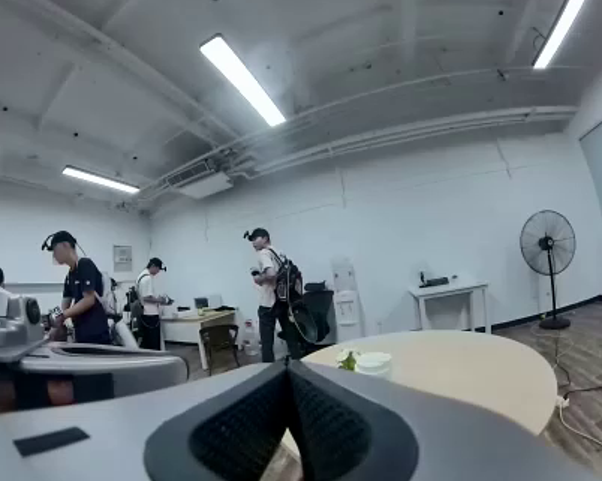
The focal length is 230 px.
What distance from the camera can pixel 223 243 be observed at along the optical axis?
3721 mm

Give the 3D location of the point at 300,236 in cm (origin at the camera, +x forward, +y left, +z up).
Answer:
(328.2, 0.9, 6.6)

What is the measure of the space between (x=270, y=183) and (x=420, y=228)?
7.640 feet

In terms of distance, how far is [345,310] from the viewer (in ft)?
9.166

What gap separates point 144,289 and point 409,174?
4.182m

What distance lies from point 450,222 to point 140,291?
4.472m

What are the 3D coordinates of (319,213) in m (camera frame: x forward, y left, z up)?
(3.253, -0.271, 0.390)

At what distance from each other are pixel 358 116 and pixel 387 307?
2.640 m

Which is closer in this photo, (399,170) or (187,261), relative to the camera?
(399,170)

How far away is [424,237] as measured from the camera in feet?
9.151

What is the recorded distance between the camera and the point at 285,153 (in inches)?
126.32

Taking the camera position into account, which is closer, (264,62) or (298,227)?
(264,62)

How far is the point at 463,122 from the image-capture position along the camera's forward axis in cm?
246.2

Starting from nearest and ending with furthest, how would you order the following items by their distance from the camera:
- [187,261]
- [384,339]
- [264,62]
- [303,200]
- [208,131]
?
[384,339] → [264,62] → [208,131] → [303,200] → [187,261]

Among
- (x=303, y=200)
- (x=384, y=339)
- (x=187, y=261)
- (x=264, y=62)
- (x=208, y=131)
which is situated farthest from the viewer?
(x=187, y=261)

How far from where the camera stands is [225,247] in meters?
3.693

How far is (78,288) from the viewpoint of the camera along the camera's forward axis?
4.720 ft

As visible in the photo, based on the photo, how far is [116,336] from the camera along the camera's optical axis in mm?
1619

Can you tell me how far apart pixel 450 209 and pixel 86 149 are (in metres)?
5.152

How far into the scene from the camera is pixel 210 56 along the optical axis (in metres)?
1.403

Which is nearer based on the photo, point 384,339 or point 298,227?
point 384,339

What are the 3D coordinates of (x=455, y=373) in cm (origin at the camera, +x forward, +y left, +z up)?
(59.7, -51.3, -42.7)

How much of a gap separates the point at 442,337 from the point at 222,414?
120.3 cm
